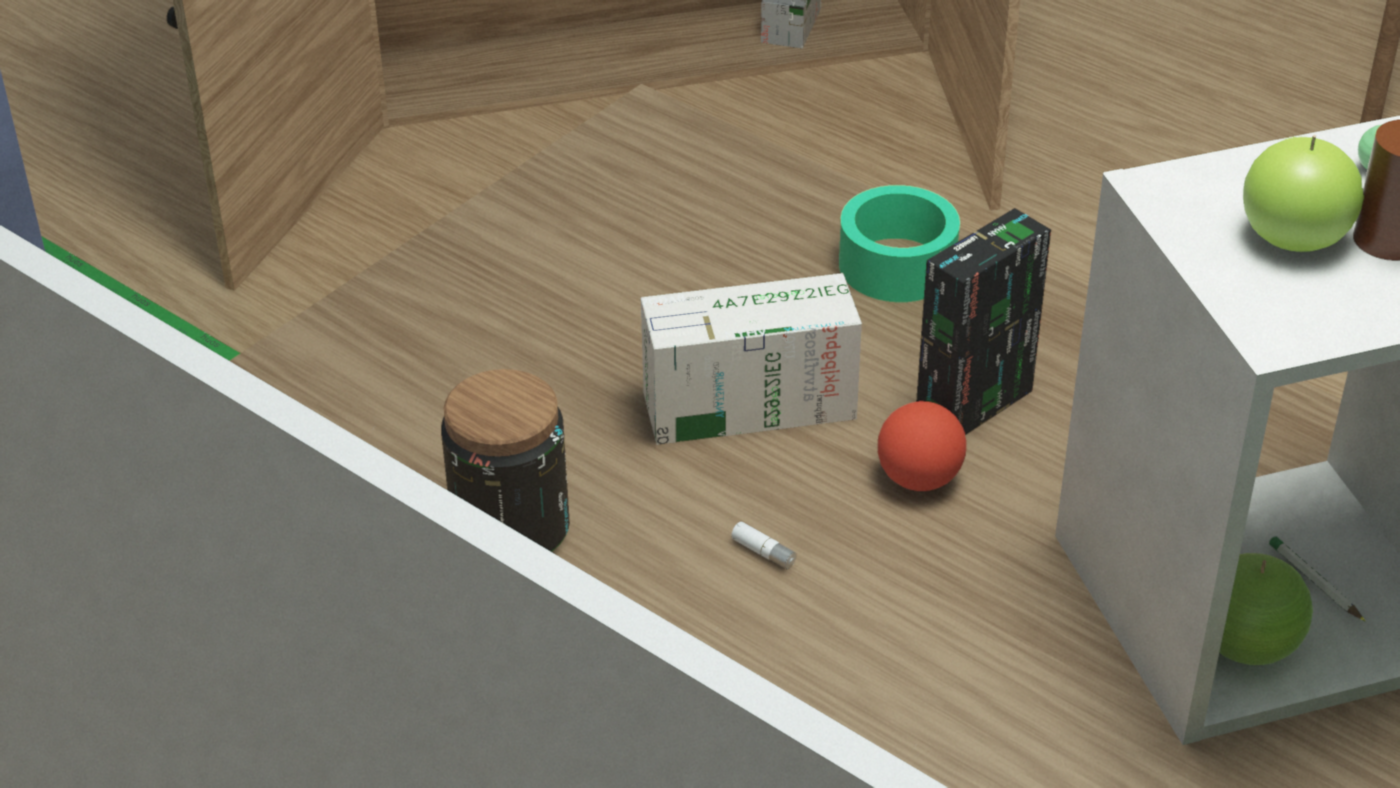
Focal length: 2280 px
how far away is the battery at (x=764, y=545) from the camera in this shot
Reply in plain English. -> Estimated at 5.4 ft.
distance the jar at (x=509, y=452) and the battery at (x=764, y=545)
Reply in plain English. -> I get 0.7 ft.
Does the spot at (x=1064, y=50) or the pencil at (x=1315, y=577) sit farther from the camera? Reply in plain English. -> Farther: the spot at (x=1064, y=50)
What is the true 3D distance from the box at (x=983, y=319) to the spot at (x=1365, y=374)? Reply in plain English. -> Around 0.9 ft.
